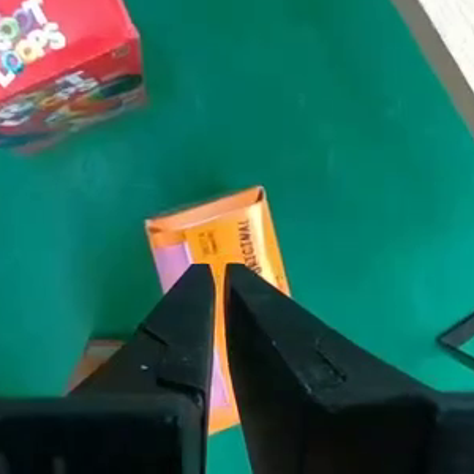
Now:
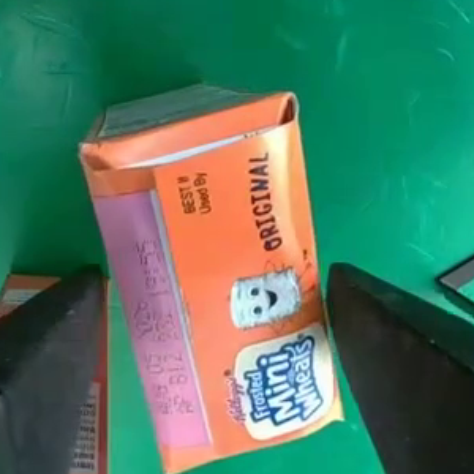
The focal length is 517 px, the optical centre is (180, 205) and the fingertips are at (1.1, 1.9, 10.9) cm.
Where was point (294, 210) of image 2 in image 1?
[268, 252]
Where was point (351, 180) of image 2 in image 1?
[352, 259]
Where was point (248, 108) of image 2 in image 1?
[237, 196]
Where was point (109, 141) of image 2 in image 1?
[161, 217]
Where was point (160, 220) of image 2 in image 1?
[190, 259]
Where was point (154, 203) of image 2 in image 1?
[186, 249]
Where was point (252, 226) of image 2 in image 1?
[242, 261]
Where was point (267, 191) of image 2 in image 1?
[250, 240]
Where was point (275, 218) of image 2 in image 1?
[256, 256]
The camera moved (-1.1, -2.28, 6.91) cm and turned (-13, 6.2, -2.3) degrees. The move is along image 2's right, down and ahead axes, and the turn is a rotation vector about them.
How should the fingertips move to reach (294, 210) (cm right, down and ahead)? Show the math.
Match in image 1: (268, 252)
Lens distortion: small
Corrected for the turn = (268, 252) rotated by (13, -6.2, 2.3) degrees = (212, 137)
Disparity in x = 212 - 294 = -82 px
Pixels from centre = 212 - 180 = 32 px
Depth = (focal length * move right - pixels from centre * move ahead) / disparity = (517 * (-1.1) - 32 * 6.91) / (-82) = (-568.7 - 221.12) / (-82) = -789.82 / (-82) = 9.6 cm
Right of the camera = (x - centre x) * depth / focal length = (294 - 180) * 9.6 / 517 = 2.1 cm
Down from the camera = (y - centre y) * depth / focal length = (210 - 205) * 9.6 / 517 = 0.1 cm
Offset = (right, down, depth) - fingertips = (2.1, 0.1, 9.6) - (1.1, 1.9, 10.9) = (1.0, -1.8, -1.3) cm
If I closed now, would that point be between the fingertips? no
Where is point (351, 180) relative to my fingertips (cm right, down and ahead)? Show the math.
Match in image 1: (352, 259)
Lens distortion: small
Corrected for the turn = (352, 259) rotated by (13, -6.2, 2.3) degrees = (292, 147)
Disparity in x = 292 - 351 = -59 px
Pixels from centre = 292 - 180 = 112 px
Depth = (focal length * move right - pixels from centre * move ahead) / disparity = (517 * (-1.1) - 112 * 6.91) / (-59) = (-568.7 - 773.92) / (-59) = -1342.62 / (-59) = 22.8 cm
Right of the camera = (x - centre x) * depth / focal length = (351 - 180) * 22.8 / 517 = 7.5 cm
Down from the camera = (y - centre y) * depth / focal length = (180 - 205) * 22.8 / 517 = -1.1 cm
Offset = (right, down, depth) - fingertips = (7.5, -1.1, 22.8) - (1.1, 1.9, 10.9) = (6.4, -3.0, 11.9) cm
If I closed now, would that point be between the fingertips? no
